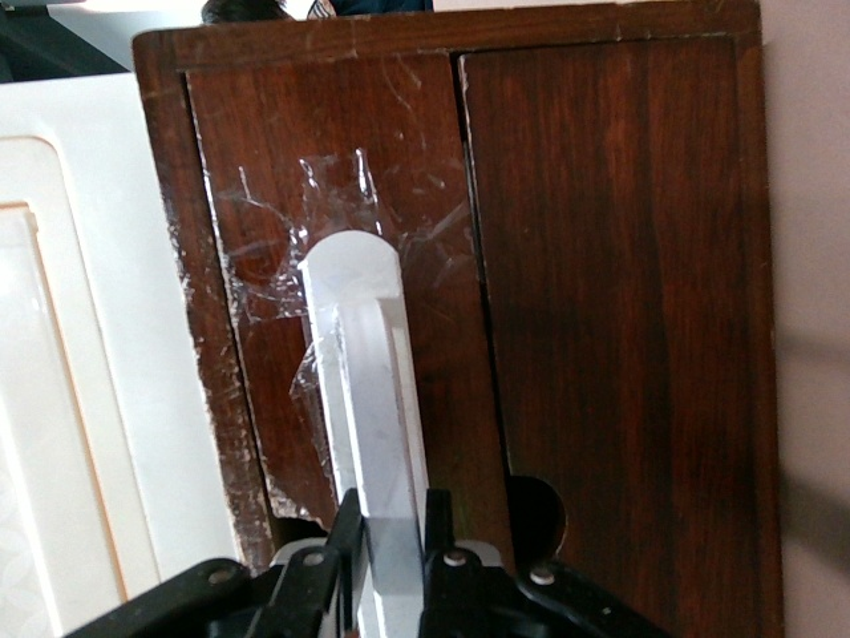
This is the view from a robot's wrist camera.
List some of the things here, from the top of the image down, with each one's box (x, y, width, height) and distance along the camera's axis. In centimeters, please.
dark brown wooden cabinet: [135, 1, 646, 637], 18.3 cm
white panel door: [0, 74, 236, 564], 17.2 cm
clear plastic tape: [227, 149, 247, 329], 16.1 cm

